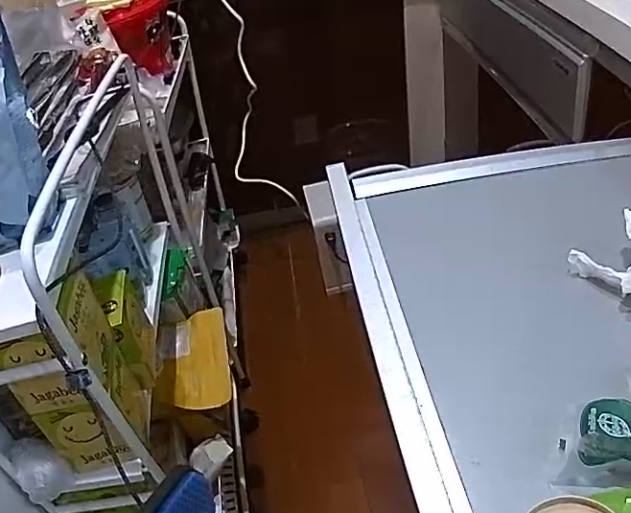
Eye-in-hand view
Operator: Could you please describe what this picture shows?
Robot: The picture shows an indoor space with a cluttered white shelf cart on the left, a grey-topped table with a pale edge on the right, and a reddish-brown floor between them.
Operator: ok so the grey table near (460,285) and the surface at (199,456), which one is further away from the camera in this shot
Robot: the surface at (199,456)
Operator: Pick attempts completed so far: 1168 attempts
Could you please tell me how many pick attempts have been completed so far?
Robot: So far, 1168 pick attempts have been completed.
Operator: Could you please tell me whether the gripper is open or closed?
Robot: I can't tell, because no gripper is clearly visible in the photo.
